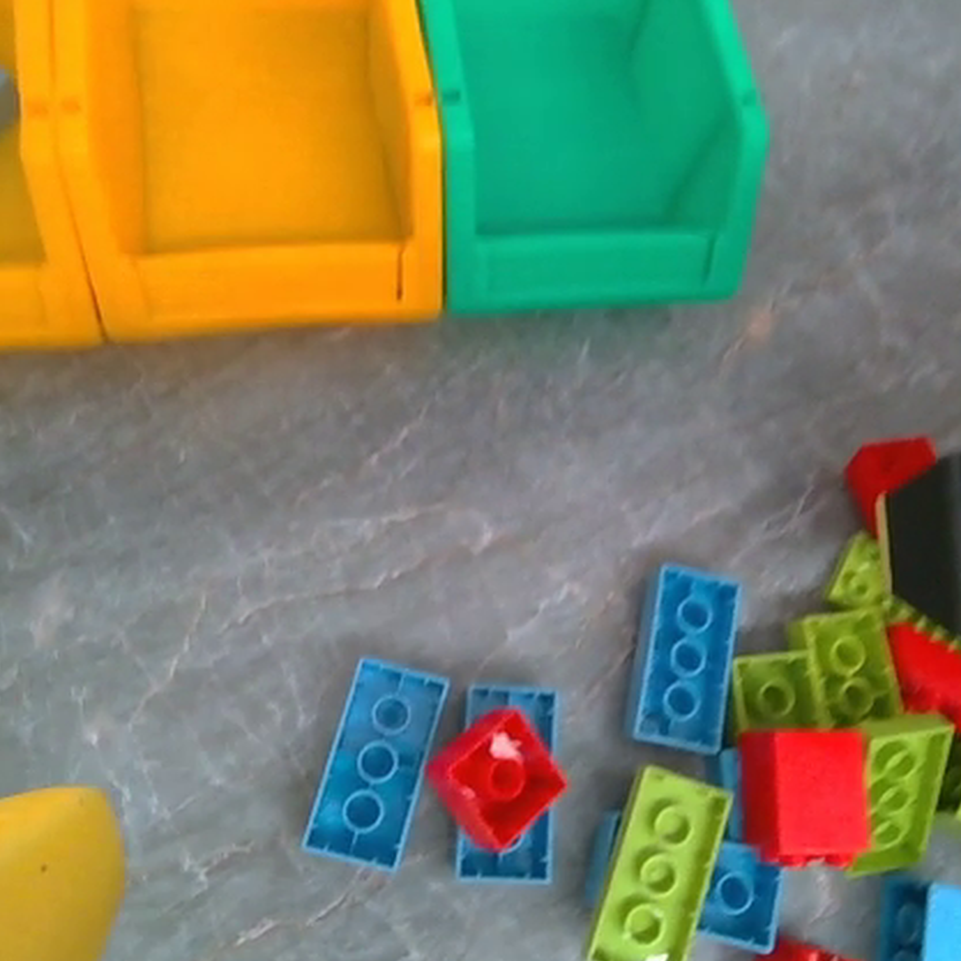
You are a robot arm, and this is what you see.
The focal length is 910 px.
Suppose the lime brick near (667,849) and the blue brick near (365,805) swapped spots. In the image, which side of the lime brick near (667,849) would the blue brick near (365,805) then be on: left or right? right
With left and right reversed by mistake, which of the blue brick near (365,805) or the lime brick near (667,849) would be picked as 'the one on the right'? the blue brick
